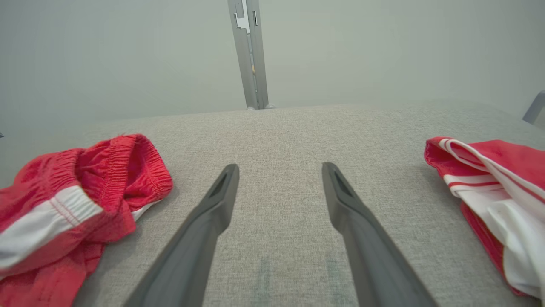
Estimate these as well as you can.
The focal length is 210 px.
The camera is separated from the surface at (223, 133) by 0.300 m.
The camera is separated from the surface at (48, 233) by 0.122 m.
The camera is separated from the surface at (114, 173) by 0.174 m.
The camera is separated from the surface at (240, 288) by 0.136 m.
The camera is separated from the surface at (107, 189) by 0.168 m.
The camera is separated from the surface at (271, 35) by 0.571 m.
